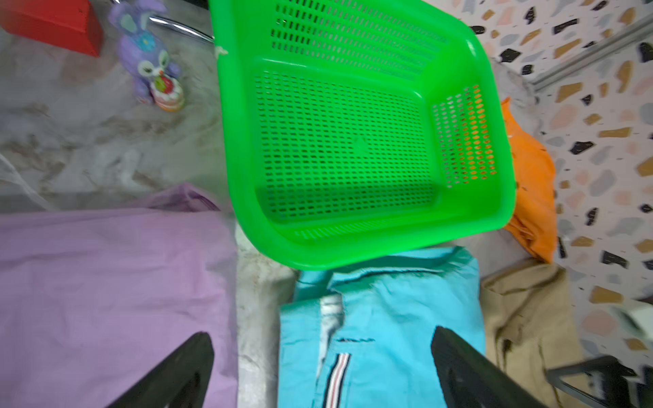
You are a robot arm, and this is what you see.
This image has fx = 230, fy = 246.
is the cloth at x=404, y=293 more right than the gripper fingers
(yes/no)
yes
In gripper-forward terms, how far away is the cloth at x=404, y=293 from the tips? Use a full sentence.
The axial distance from the jaws to the cloth at x=404, y=293 is 5.3 inches.
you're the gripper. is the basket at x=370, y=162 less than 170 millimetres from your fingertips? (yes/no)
no
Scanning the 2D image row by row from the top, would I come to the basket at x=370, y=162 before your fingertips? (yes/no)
Yes.
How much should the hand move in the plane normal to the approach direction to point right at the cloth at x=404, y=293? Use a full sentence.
The alignment correction needed for the cloth at x=404, y=293 in the gripper frame is 3.8 inches right and 4.7 inches down.
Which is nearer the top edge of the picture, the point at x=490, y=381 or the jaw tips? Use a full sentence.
The jaw tips are nearer the top of the picture than the point at x=490, y=381.
